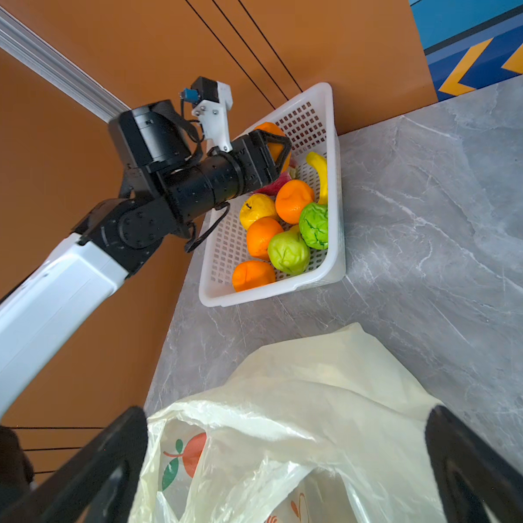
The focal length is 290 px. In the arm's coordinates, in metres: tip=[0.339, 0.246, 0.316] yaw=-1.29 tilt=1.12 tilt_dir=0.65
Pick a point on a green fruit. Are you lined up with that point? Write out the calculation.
Green fruit: at (314, 222)
Where the gripper would land, going straight down: (466, 436)
Offset right in the picture ~ -0.124 m
Offset up in the picture ~ 0.266 m
Picture right, in the arm's axes = (cos(yaw), sin(yaw)) = (cos(-1.29), sin(-1.29)) = (0.277, -0.961)
Picture up, in the arm's axes = (-sin(yaw), cos(yaw)) = (0.961, 0.277)
Move = offset right * picture right + offset up * picture up = -0.124 * (0.277, -0.961) + 0.266 * (0.961, 0.277) = (0.221, 0.193) m
New position = tip + move = (0.339, 0.246) + (0.221, 0.193) = (0.560, 0.439) m
Length of the move = sqrt(0.221**2 + 0.193**2) = 0.293 m
Lined up (within 0.02 m)? 0.293 >= 0.02, so no
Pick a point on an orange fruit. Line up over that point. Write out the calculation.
Orange fruit: at (264, 227)
Where the gripper would land, going straight down: (466, 436)
Offset right in the picture ~ -0.226 m
Offset up in the picture ~ 0.300 m
Picture right, in the arm's axes = (cos(yaw), sin(yaw)) = (cos(-1.29), sin(-1.29)) = (0.277, -0.961)
Picture up, in the arm's axes = (-sin(yaw), cos(yaw)) = (0.961, 0.277)
Move = offset right * picture right + offset up * picture up = -0.226 * (0.277, -0.961) + 0.300 * (0.961, 0.277) = (0.226, 0.300) m
New position = tip + move = (0.339, 0.246) + (0.226, 0.300) = (0.565, 0.546) m
Length of the move = sqrt(0.226**2 + 0.300**2) = 0.376 m
Lined up before the move (within 0.02 m)? 0.376 >= 0.02, so no
